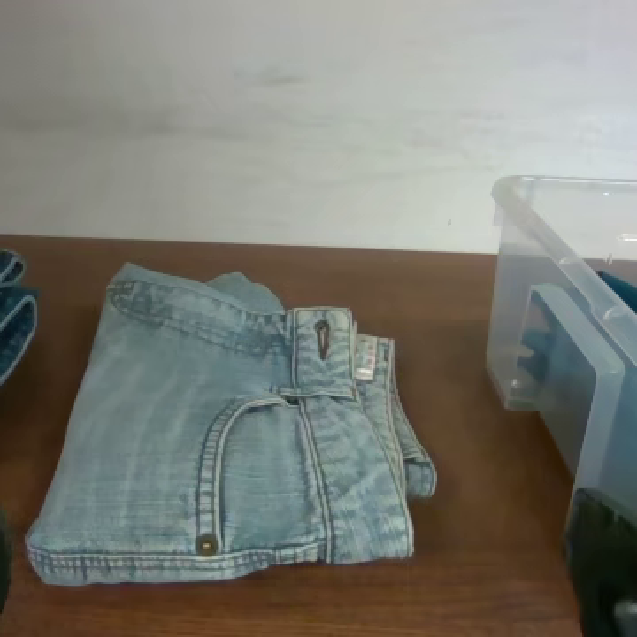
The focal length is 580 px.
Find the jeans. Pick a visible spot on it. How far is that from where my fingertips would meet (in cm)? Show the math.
Where the fingertips would meet: at (284, 524), depth ≈ 9.5 cm
Jeans: at (245, 462), depth ≈ 28.4 cm
Ahead = object depth - fingertip depth = 28.4 - 9.5 = 18.9 cm
Right of the fingertips ≈ -2.2 cm
Down from the fingertips ≈ 3.6 cm
Straight-line distance = √(ahead² + right² + down²) = √(18.9² + (-2.2)² + 3.6²) = 19.4 cm
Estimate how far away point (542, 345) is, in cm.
35.2
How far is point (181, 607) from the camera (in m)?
0.262
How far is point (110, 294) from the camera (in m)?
0.415
